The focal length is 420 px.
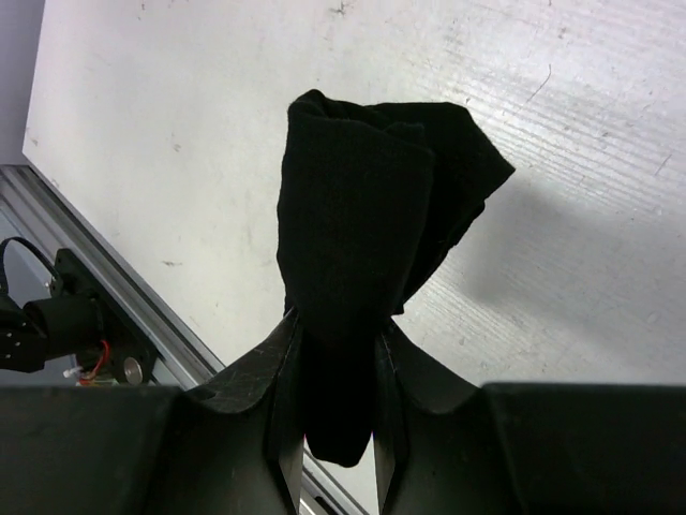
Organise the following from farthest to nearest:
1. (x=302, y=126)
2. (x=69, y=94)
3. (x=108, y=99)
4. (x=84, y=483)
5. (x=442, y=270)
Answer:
1. (x=69, y=94)
2. (x=108, y=99)
3. (x=442, y=270)
4. (x=302, y=126)
5. (x=84, y=483)

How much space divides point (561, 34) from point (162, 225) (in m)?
0.344

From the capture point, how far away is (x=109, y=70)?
0.420 metres

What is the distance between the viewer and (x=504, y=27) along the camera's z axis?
22.1 cm

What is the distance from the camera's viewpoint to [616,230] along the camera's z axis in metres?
0.202

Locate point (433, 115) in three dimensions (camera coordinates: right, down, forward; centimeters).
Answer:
(2.7, -4.1, 12.2)

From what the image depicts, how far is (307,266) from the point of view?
112mm

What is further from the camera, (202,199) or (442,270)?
(202,199)

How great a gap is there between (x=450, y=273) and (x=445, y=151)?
138 mm

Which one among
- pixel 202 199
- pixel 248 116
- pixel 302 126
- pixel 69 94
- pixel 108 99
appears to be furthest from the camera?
pixel 69 94

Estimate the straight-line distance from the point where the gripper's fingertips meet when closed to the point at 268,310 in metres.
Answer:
0.190

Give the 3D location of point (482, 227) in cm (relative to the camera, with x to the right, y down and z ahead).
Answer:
(8.0, -1.6, 23.6)

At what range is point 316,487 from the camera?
0.322 metres

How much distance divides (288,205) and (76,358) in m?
0.507

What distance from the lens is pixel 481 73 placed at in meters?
0.230

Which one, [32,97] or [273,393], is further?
[32,97]

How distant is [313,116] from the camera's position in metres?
0.110

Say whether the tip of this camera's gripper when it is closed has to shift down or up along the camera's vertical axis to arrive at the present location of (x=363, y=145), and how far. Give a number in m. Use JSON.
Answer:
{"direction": "up", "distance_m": 0.046}

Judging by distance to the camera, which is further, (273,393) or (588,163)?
(588,163)

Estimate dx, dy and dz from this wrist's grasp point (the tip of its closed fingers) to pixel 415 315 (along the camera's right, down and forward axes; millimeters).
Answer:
(49, 19, 114)

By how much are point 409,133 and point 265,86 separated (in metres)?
0.235

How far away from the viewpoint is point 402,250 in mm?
108

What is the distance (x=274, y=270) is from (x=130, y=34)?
277 mm

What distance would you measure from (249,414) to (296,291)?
63mm

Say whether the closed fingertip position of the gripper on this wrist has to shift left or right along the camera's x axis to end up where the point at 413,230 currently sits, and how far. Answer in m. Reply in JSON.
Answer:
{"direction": "right", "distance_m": 0.021}

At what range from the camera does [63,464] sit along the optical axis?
0.030 meters

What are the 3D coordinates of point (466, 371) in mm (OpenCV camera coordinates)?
(74, 68, 248)
